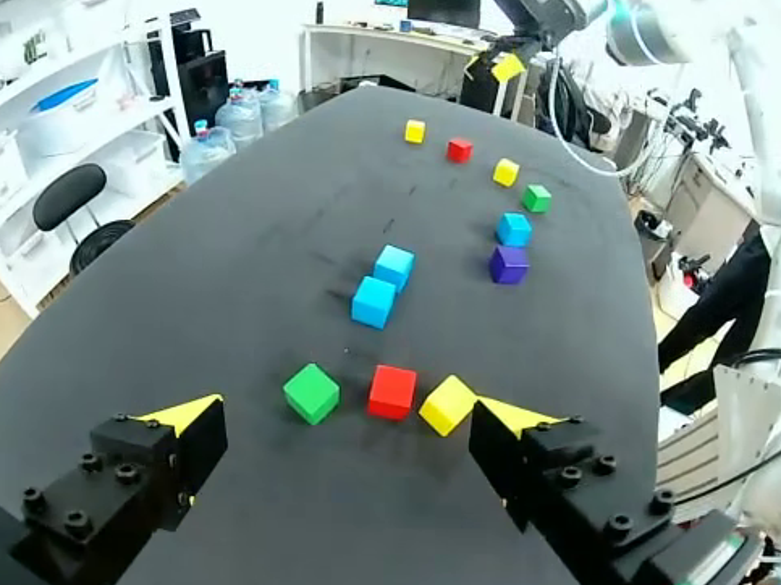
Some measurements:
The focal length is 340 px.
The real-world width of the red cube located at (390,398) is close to 1.3 inches.
